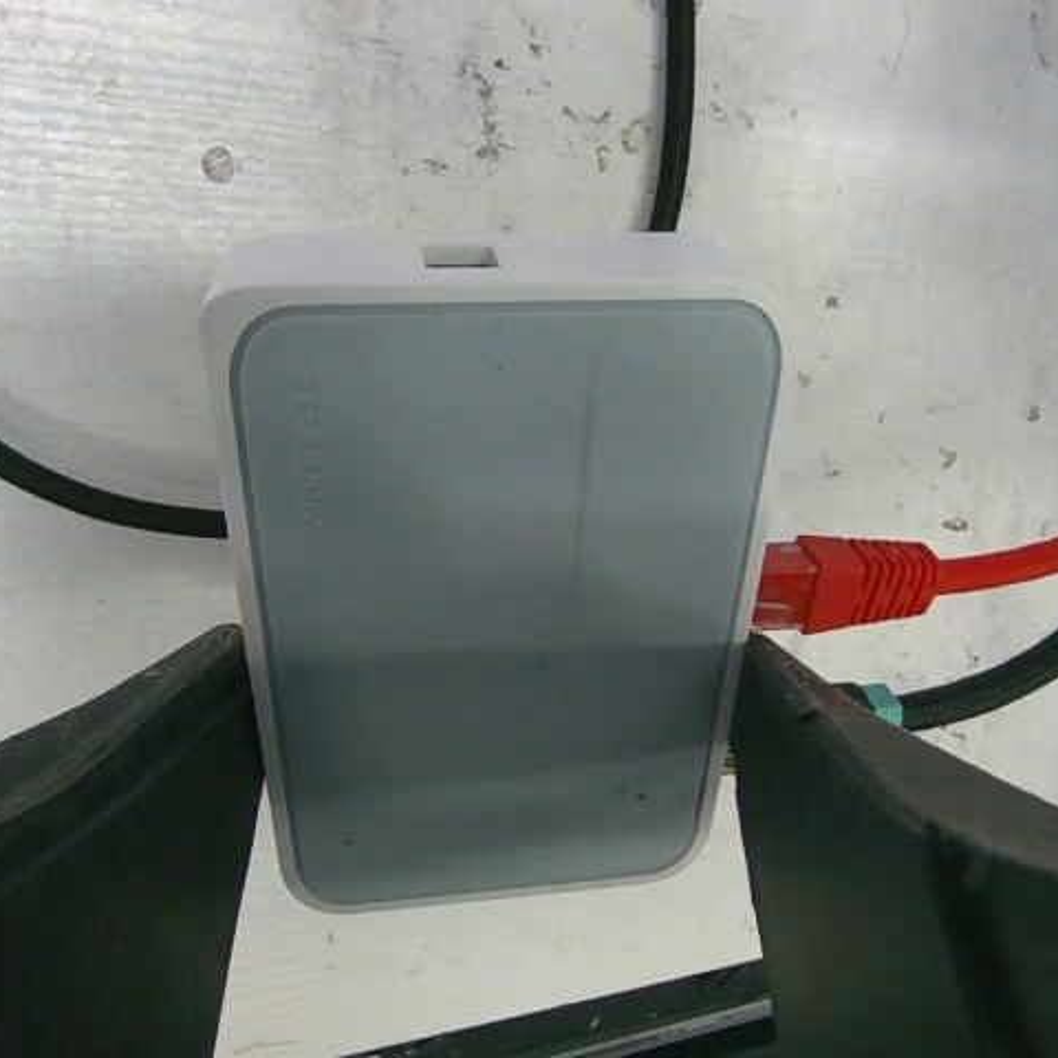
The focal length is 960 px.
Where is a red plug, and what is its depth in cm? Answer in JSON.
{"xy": [834, 583], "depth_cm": 14.4}
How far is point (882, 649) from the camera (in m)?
0.315
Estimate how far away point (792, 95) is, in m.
0.247
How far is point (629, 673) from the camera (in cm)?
13.5
